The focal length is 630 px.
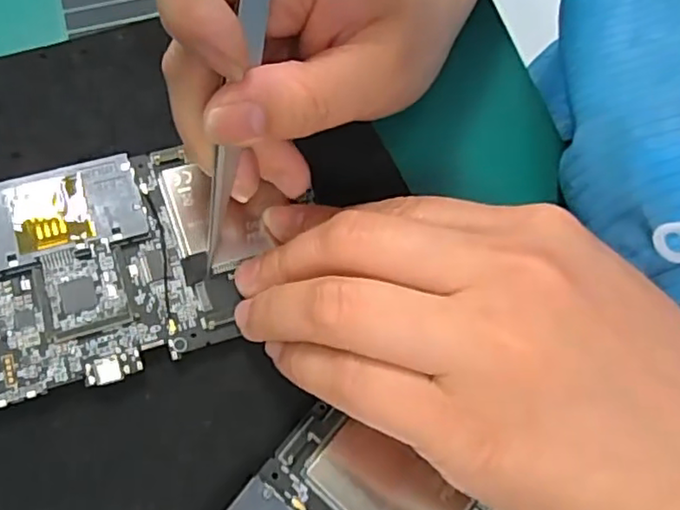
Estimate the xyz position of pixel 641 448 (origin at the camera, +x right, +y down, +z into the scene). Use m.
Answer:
(0.063, 0.042, 0.160)

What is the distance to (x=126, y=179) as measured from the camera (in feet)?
0.692

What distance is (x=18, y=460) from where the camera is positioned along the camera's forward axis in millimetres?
179

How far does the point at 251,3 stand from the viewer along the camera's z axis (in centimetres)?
16.6

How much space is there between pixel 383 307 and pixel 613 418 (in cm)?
5.4

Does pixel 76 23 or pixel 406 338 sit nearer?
pixel 406 338

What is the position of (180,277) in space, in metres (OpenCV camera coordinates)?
(-0.054, 0.008, 0.207)

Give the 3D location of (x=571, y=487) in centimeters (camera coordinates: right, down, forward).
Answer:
(4.9, 5.1, 15.9)

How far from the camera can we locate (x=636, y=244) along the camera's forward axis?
21.0cm

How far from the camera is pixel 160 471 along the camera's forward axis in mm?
191

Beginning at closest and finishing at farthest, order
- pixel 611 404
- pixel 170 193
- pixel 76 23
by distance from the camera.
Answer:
pixel 611 404, pixel 170 193, pixel 76 23

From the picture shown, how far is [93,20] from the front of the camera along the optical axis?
26.1 centimetres

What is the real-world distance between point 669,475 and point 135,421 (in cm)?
13.8

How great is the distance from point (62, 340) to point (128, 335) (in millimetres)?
21

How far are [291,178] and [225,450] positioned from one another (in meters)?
0.089

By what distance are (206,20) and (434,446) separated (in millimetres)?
119

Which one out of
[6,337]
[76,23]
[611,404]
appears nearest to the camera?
[611,404]

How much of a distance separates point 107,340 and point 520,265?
0.397 ft

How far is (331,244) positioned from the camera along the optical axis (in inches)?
6.98

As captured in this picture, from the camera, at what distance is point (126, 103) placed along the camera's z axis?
0.235 metres

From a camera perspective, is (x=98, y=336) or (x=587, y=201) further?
(x=587, y=201)

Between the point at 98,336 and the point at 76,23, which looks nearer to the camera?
the point at 98,336

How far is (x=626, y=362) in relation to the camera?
6.38 inches
